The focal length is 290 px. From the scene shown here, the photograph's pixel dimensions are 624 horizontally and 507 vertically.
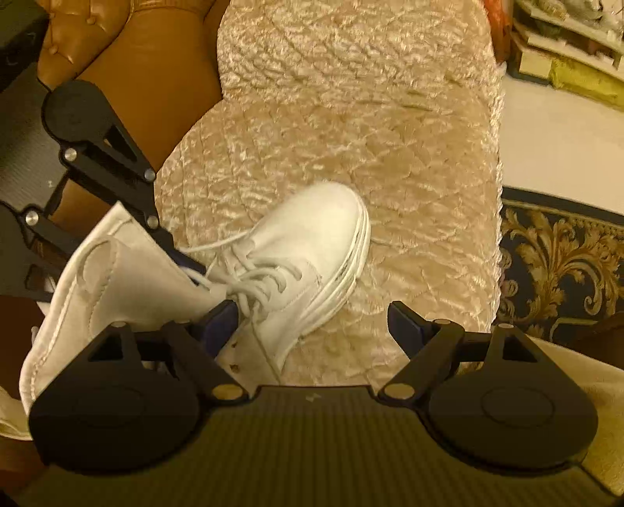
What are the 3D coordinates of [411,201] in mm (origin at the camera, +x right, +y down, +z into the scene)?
(106, -51, 308)

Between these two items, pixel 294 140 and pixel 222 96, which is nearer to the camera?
pixel 294 140

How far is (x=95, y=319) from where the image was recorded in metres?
0.079

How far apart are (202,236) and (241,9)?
50.0 cm

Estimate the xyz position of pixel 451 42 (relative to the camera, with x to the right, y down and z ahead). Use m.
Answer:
(0.234, -0.353, 0.369)

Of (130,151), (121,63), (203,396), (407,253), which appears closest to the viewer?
(203,396)

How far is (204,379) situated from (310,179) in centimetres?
31.2

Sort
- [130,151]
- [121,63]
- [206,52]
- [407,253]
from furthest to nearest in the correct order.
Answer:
[206,52], [121,63], [407,253], [130,151]

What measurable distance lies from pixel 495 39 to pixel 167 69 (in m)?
1.344

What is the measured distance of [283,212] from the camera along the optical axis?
21.3 cm

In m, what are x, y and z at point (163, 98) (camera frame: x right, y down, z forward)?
(-0.295, -0.289, 0.459)

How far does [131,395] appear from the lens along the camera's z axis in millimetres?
49

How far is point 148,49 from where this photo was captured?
0.418 metres

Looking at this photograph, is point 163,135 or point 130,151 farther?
point 163,135

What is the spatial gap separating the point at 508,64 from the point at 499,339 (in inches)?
60.59

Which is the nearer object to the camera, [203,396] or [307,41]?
[203,396]

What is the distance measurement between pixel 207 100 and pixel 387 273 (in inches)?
20.36

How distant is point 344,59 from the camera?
1.438 feet

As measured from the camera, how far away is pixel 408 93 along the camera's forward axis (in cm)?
39.9

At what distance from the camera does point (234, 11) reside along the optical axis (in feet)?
1.491

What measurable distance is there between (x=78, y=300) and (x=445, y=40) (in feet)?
1.854

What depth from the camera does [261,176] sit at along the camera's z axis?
1.231 feet

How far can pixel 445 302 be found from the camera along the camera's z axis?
24.8 centimetres
